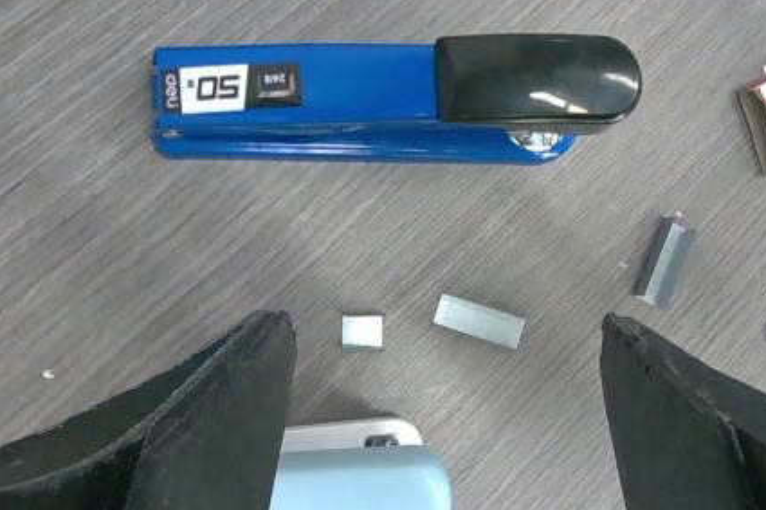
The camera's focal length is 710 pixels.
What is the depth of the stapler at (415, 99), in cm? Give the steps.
True size: about 14.1 cm
Opposite edges: (154, 99), (638, 99)
Apparent size = 638 - 154 = 484 px
Distance = focal length * true size / apparent size = 710 * 14.1 / 484 = 20.7 cm
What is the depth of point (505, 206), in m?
0.27
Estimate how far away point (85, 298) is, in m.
0.22
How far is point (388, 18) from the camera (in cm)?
25.6
